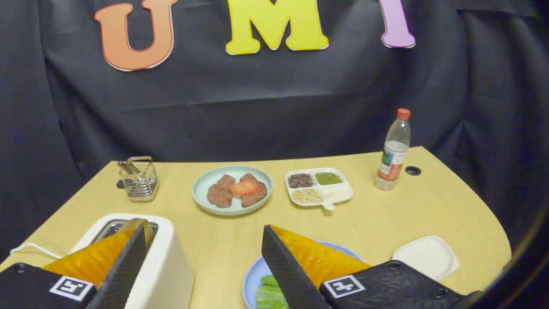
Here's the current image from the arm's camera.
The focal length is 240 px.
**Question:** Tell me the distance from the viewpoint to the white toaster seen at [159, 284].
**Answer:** around 18.9 cm

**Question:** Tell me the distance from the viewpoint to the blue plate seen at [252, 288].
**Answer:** around 32.2 cm

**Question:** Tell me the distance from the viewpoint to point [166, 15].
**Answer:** around 61.0 cm

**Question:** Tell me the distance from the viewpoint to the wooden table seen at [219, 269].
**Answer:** around 37.1 cm

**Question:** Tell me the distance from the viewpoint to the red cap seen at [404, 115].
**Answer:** around 49.8 cm

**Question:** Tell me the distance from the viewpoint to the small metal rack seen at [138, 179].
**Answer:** around 50.5 cm

